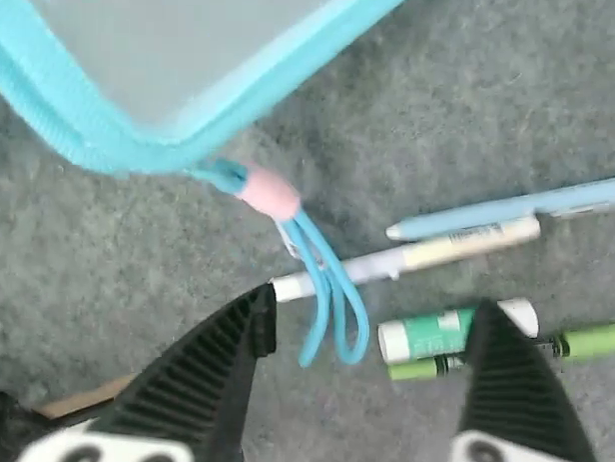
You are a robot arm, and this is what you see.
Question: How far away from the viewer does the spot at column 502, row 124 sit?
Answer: 9.1 in.

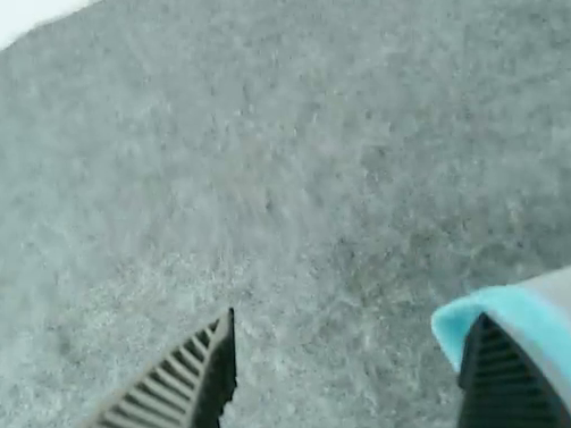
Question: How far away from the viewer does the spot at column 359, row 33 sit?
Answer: 11.9 in.

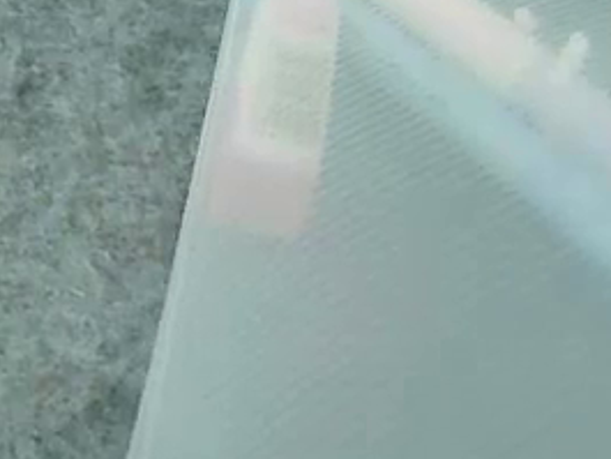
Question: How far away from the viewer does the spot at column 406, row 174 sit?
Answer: 7.3 in.

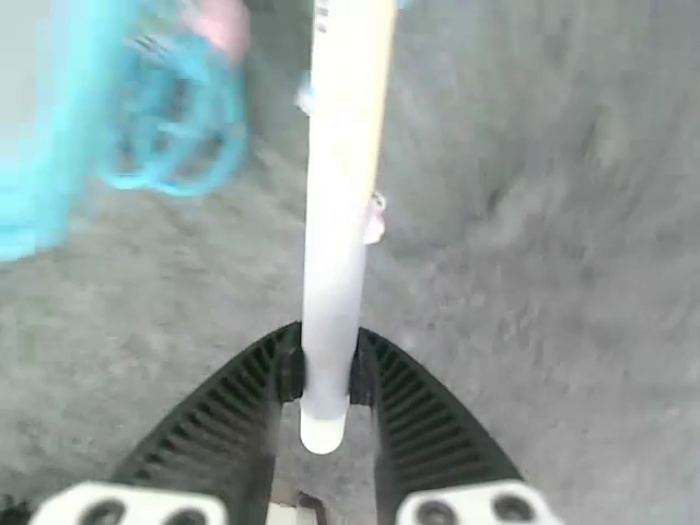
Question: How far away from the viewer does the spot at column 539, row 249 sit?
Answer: 8.8 in.

